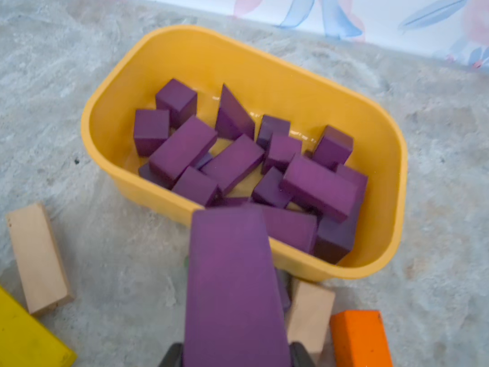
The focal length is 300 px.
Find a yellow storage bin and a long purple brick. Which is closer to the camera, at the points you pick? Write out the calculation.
Yellow storage bin: pixel (191, 54), depth ≈ 29.3 cm
Long purple brick: pixel (236, 350), depth ≈ 8.6 cm
Compare the depths: 8.6 < 29.3
Closer to the camera: long purple brick
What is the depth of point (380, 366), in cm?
20.7
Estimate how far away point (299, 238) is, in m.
0.216
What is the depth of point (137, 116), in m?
0.263
